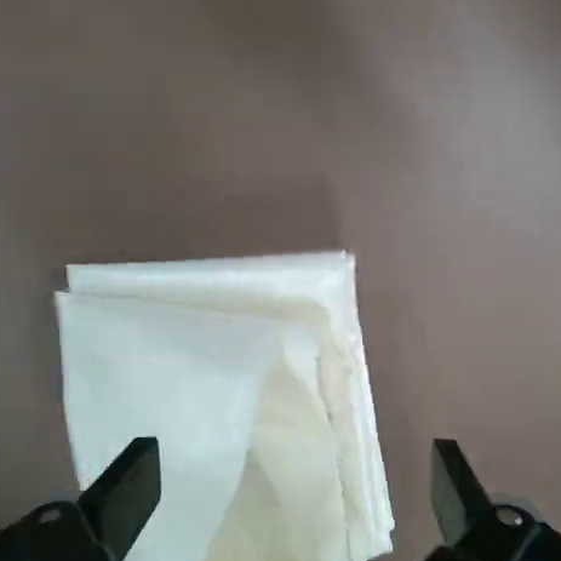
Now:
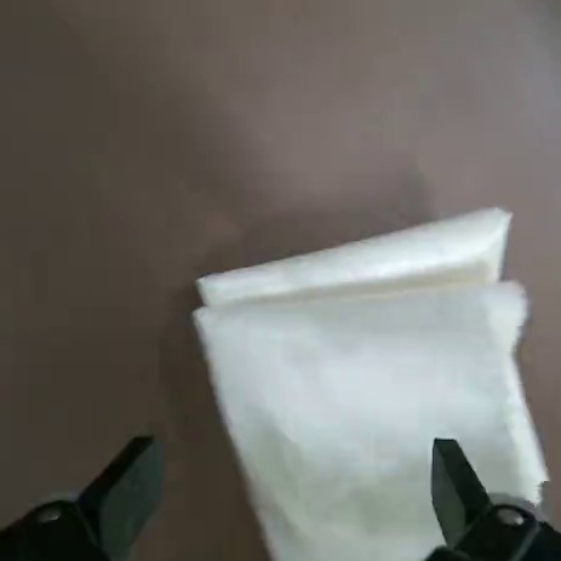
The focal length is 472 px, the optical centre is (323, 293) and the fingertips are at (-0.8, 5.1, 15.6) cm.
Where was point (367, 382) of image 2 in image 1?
[171, 390]
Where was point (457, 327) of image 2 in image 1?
[250, 356]
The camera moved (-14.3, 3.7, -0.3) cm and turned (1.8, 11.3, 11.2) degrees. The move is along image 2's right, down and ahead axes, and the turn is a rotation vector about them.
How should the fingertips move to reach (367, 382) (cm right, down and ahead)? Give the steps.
Match in image 1: (171, 390)
Lens distortion: small
With the camera's turn undone = (171, 390) rotated by (-1.8, -11.3, -11.2) degrees = (85, 455)
Shift in x = 85 − 367 = -282 px
Pixels from centre = 85 − 323 = -238 px
Depth = (focal length × move right − pixels from centre × move ahead) ÷ shift = (472 × (-14.3) − (-238) × (-0.3)) ÷ (-282) = (-6749.6 − 71.4) ÷ (-282) = -6821 ÷ (-282) = 24.2 cm
Right of the camera = (x − centre x) × depth ÷ focal length = (367 − 323) × 24.2 ÷ 472 = 2.3 cm
Down from the camera = (y − centre y) × depth ÷ focal length = (382 − 293) × 24.2 ÷ 472 = 4.6 cm
From the fingertips = (right, down, depth) − fingertips = (2.3, 4.6, 24.2) − (-0.8, 5.1, 15.6) = (3.1, -0.5, 8.6) cm
Would the fingertips close on that exact spot? no
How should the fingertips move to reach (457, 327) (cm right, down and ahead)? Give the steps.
Match in image 1: (250, 356)
Lens distortion: small
With the camera's turn undone = (250, 356) rotated by (-1.8, -11.3, -11.2) degrees = (167, 398)
Shift in x = 167 − 457 = -290 px
Pixels from centre = 167 − 323 = -156 px
Depth = (focal length × move right − pixels from centre × move ahead) ÷ shift = (472 × (-14.3) − (-156) × (-0.3)) ÷ (-290) = (-6749.6 − 46.8) ÷ (-290) = -6796.4 ÷ (-290) = 23.4 cm
Right of the camera = (x − centre x) × depth ÷ focal length = (457 − 323) × 23.4 ÷ 472 = 6.6 cm
Down from the camera = (y − centre y) × depth ÷ focal length = (327 − 293) × 23.4 ÷ 472 = 1.7 cm
From the fingertips = (right, down, depth) − fingertips = (6.6, 1.7, 23.4) − (-0.8, 5.1, 15.6) = (7.4, -3.4, 7.8) cm
Would the fingertips close on that exact spot? no
